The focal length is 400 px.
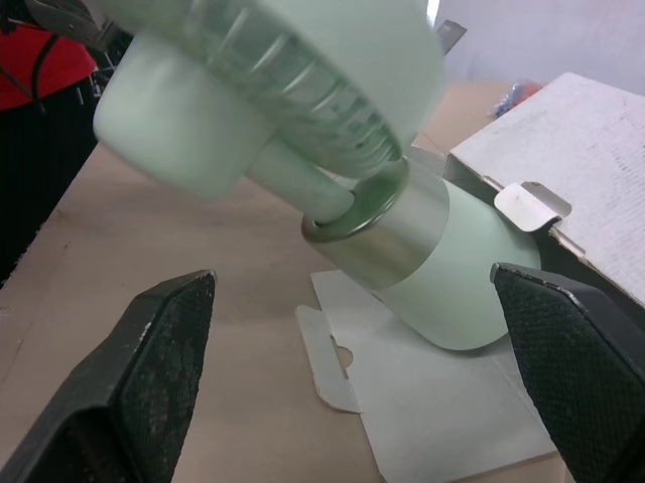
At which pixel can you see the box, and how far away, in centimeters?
(563, 132), 19.9 centimeters

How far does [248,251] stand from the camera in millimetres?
274

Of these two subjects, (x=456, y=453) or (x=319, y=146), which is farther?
(x=456, y=453)

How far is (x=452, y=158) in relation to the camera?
0.23m

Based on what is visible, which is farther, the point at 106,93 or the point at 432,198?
the point at 432,198

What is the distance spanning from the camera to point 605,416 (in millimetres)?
61

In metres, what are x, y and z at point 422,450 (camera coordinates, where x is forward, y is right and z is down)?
(0.171, 0.043, 0.090)

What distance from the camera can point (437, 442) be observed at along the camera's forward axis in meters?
0.17

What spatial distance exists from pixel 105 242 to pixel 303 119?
223mm

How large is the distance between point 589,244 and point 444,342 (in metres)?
0.08

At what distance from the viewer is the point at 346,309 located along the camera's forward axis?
0.23m

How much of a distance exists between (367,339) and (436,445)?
6.3 cm

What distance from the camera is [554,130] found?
0.662 feet

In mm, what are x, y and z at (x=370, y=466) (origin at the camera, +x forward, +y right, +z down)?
(164, 20, 93)

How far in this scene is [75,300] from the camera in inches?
8.95

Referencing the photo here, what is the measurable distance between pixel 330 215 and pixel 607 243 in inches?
4.31

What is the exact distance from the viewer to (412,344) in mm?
216
